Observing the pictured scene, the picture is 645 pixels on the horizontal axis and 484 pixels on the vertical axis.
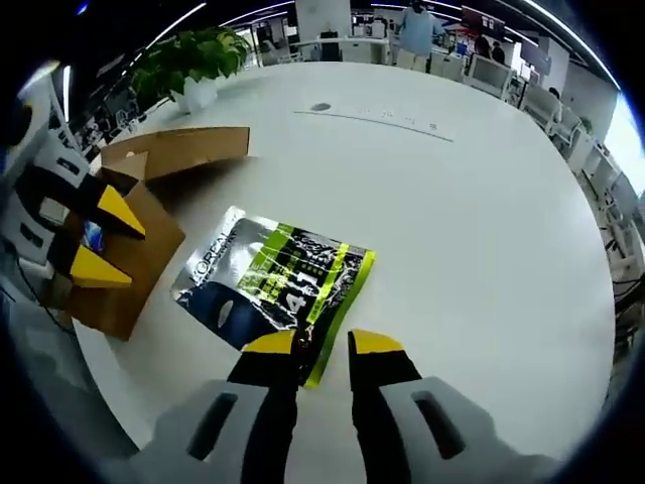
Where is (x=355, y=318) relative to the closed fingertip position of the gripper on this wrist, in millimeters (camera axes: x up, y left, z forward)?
(-4, -12, 23)

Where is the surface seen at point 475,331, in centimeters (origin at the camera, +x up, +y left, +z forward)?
(-7.6, -12.5, 13.0)

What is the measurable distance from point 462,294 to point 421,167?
163 millimetres

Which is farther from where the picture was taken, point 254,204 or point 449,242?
point 254,204

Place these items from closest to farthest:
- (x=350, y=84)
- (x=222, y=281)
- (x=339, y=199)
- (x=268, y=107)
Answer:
(x=222, y=281) < (x=339, y=199) < (x=268, y=107) < (x=350, y=84)

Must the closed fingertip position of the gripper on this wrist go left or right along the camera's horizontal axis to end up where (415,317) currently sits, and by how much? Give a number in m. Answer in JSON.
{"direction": "right", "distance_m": 0.060}

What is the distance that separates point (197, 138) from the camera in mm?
171

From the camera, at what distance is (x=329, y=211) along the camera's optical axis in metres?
0.21

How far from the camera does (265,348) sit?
0.08 metres

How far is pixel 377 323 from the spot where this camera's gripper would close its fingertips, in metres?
0.04

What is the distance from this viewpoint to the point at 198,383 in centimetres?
12.3

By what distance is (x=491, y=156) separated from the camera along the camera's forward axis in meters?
0.25

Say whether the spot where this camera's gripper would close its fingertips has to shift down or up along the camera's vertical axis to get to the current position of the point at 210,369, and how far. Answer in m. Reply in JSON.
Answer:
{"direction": "down", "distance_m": 0.052}

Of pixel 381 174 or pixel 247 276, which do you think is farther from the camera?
pixel 381 174

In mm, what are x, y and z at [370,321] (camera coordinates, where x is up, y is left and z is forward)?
(-62, -35, 148)

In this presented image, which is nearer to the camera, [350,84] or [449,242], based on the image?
[449,242]

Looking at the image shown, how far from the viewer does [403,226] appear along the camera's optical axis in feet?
0.63

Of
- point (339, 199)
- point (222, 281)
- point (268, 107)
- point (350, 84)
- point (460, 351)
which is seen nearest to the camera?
point (460, 351)

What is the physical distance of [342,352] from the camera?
0.14 meters

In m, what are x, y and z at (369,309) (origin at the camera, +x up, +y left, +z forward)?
(-0.054, -0.035, 0.153)

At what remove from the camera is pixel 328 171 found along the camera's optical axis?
24.3cm

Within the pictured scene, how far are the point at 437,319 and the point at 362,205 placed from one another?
0.13 metres

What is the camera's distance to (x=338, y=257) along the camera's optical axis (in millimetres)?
177

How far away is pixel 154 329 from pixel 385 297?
224 millimetres

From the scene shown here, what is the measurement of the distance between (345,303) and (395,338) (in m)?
0.05

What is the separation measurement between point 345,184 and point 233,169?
0.16 m

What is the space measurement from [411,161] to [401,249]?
134 millimetres
